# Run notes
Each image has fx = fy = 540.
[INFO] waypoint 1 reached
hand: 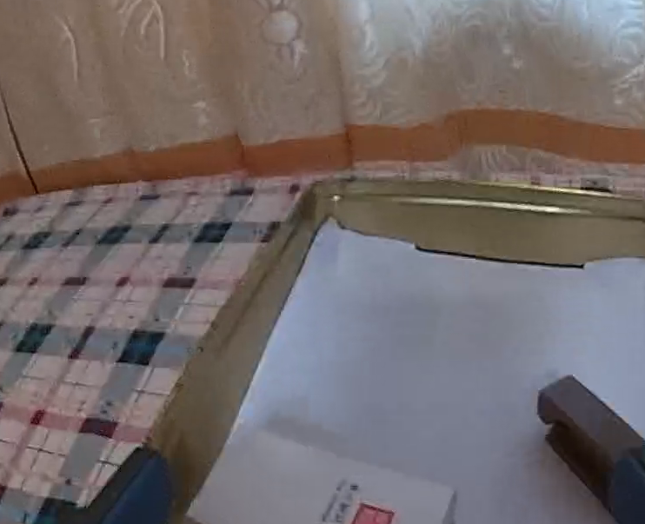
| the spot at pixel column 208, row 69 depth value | 373 mm. |
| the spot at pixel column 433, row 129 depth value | 370 mm. |
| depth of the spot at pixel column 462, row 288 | 251 mm. |
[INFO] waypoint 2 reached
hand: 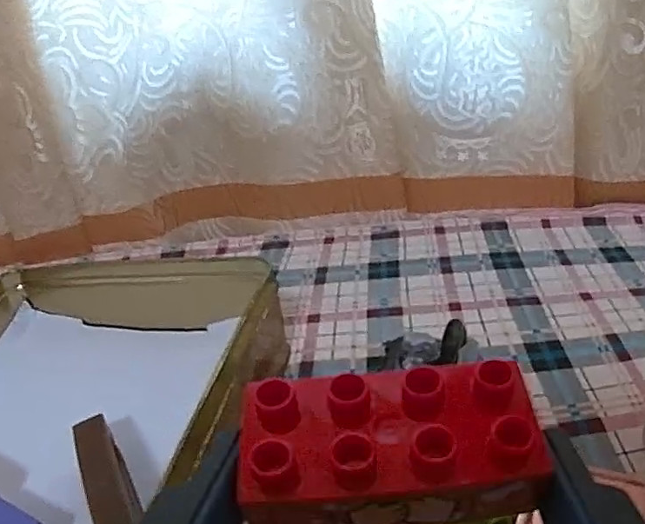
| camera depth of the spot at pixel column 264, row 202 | 441 mm. |
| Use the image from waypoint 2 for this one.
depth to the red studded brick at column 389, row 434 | 100 mm. |
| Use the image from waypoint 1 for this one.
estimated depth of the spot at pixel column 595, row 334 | 216 mm. |
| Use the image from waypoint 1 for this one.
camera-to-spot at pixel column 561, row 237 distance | 244 mm. |
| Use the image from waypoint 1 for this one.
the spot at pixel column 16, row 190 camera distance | 469 mm. |
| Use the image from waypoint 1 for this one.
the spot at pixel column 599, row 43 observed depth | 302 mm. |
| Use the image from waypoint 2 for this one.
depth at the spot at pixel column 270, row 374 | 246 mm. |
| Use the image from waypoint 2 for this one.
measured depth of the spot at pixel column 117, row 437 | 229 mm. |
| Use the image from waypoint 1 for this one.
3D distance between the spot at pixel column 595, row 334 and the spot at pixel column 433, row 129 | 205 mm. |
